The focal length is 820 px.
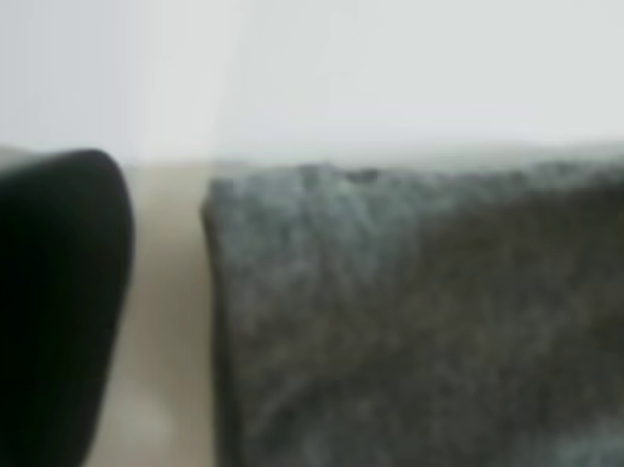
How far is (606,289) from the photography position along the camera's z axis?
0.384ft

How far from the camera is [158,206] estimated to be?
0.126m

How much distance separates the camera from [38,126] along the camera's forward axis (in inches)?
5.07

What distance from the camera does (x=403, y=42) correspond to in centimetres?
12.6

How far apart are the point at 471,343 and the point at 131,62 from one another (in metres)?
0.066

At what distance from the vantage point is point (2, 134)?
0.423 feet

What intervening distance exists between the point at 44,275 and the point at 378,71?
6.1 cm

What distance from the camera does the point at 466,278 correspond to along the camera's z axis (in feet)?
0.391

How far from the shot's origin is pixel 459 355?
4.67 inches

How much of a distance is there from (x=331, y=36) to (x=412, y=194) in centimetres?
2.8

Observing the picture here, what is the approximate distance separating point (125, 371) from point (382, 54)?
0.061 m

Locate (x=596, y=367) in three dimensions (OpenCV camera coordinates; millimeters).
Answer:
(42, 20, 116)

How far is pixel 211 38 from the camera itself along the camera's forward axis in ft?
0.421

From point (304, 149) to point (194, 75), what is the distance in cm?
2.0

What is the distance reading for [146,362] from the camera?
0.124m

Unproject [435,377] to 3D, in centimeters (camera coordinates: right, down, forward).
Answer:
(1.8, 2.1, 11.9)

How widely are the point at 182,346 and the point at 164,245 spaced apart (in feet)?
0.049

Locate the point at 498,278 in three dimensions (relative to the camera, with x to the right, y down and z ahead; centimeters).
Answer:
(2.8, 0.7, 11.9)
